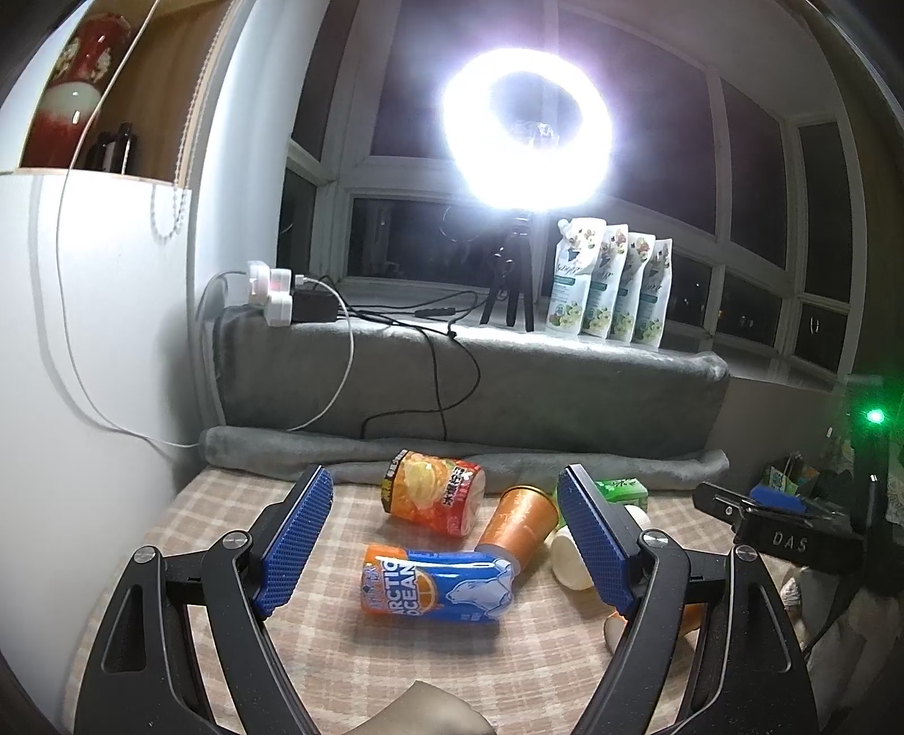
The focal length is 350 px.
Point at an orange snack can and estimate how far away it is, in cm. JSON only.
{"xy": [438, 493], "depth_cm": 33.1}
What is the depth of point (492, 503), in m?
0.42
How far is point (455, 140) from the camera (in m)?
0.42
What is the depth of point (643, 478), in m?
0.43
